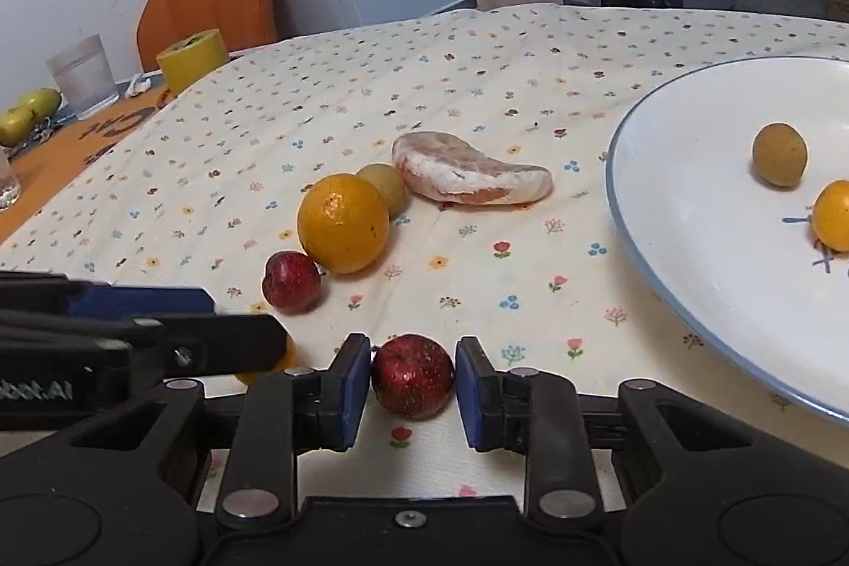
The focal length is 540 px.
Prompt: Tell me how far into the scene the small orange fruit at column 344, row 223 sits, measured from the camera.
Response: Approximately 20.7cm.

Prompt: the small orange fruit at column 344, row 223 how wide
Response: I'd say 3.8cm.

